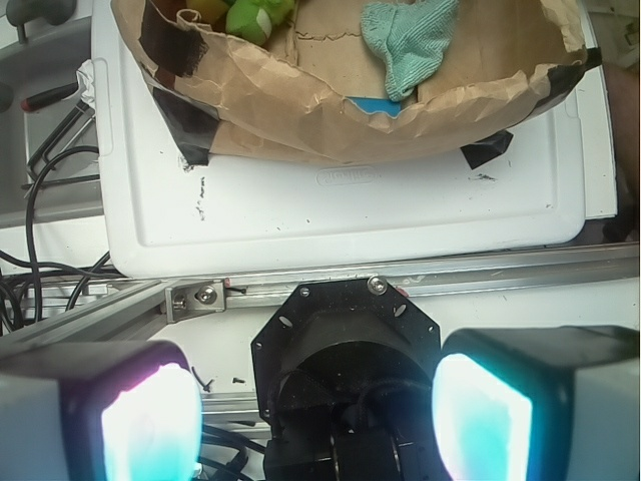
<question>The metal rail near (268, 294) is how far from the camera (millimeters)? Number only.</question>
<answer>277</answer>
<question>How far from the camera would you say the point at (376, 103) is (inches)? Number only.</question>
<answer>11</answer>
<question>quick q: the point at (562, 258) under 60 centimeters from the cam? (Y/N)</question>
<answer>Y</answer>
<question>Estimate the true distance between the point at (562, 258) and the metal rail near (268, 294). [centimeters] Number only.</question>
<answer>25</answer>
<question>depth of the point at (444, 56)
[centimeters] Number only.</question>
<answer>27</answer>
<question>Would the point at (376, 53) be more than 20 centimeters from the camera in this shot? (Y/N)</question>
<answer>Y</answer>
